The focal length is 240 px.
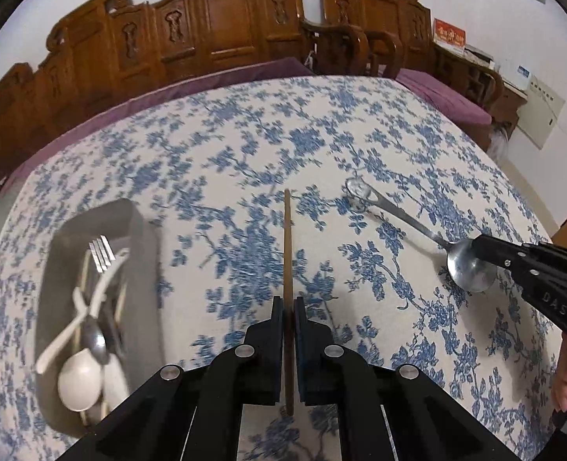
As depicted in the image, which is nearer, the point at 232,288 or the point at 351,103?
the point at 232,288

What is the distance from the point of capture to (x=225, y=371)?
6.6 cm

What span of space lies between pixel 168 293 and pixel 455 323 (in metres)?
0.261

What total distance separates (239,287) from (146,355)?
0.095 meters

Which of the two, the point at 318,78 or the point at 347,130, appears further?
the point at 318,78

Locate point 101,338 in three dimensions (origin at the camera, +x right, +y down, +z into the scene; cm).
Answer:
(-15.3, 8.7, 14.3)

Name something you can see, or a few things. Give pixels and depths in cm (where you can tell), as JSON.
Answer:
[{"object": "white spoon", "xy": [80, 381]}, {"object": "brown chopstick", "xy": [288, 248]}, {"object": "grey tray", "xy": [142, 252], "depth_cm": 18.0}, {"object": "fork", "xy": [103, 252], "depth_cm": 19.4}, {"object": "cloth", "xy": [230, 142], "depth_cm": 32.1}]

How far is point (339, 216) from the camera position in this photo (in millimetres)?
237

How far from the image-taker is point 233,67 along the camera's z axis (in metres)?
0.907

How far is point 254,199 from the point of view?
254mm

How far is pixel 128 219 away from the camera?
0.206 m

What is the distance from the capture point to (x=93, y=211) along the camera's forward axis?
18.7cm

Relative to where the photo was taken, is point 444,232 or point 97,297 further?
point 444,232

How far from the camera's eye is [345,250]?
215mm

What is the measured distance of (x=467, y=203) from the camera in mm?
250

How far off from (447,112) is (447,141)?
0.537 m

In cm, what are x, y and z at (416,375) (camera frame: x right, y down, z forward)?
(4.3, 4.7, 5.9)

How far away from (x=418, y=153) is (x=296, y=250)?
0.824 feet
